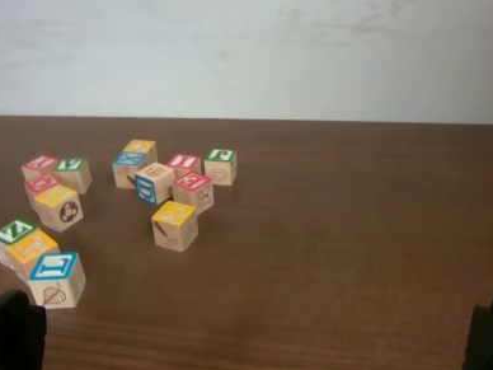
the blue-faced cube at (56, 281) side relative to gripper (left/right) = left
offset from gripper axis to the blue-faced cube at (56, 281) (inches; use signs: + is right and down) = (-5.2, 5.2)
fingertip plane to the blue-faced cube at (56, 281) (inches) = 6.6
